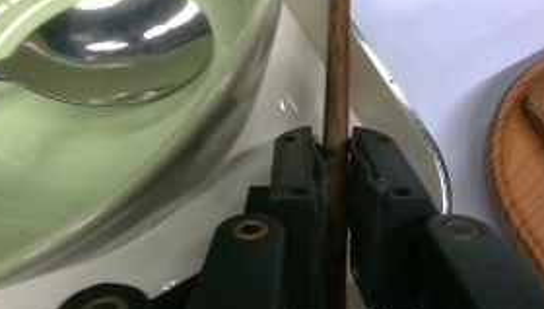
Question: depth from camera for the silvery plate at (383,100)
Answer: About 10.5 cm

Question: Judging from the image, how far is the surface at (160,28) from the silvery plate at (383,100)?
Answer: About 6.4 cm

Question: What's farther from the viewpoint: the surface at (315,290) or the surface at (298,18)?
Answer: The surface at (298,18)

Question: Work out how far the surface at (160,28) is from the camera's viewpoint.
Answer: About 11.7 cm

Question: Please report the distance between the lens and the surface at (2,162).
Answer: About 12.1 cm

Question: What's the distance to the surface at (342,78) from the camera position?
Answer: About 10.1 cm

